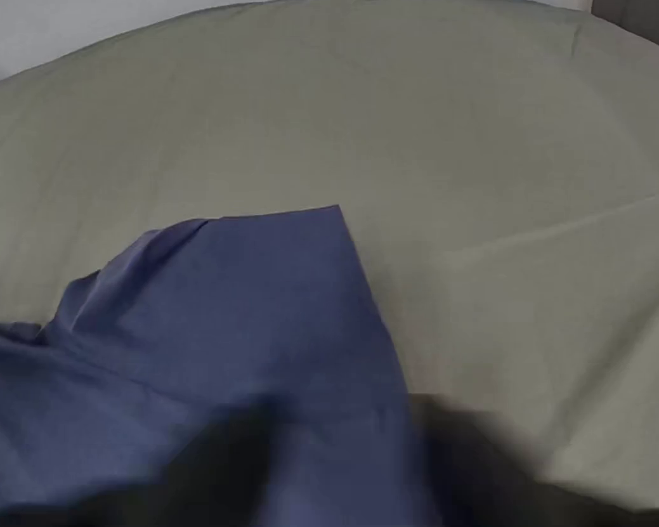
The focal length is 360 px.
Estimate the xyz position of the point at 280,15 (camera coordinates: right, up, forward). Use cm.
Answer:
(-9.8, 46.1, 56.7)

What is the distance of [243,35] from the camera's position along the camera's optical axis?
50.9 cm

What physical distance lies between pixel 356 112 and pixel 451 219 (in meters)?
0.150

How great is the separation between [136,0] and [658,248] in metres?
1.123

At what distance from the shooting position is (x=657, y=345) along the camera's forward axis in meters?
0.151

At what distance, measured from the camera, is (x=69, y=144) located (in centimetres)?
34.5

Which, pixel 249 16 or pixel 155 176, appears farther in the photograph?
pixel 249 16

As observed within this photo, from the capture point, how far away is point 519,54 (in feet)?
1.255

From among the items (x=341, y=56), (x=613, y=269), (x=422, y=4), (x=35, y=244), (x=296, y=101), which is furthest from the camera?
(x=422, y=4)

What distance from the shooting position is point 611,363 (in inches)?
6.04

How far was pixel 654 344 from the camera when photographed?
0.500ft

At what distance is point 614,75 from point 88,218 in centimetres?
63.0

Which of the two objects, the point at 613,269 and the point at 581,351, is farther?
the point at 613,269

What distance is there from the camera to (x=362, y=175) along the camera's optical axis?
25.6 centimetres

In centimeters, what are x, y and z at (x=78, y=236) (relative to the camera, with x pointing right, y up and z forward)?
(-20.3, 1.8, 24.7)

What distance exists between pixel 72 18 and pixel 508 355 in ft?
4.015

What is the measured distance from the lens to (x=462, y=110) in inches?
11.85

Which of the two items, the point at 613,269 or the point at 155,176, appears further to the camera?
the point at 155,176

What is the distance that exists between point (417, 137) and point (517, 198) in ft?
0.322

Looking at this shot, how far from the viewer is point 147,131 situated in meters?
0.332

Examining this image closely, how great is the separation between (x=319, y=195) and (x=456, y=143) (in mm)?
124

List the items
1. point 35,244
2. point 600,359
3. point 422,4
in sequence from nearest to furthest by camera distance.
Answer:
point 600,359 < point 35,244 < point 422,4

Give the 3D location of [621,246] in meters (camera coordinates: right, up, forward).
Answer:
(0.200, 0.009, 0.194)
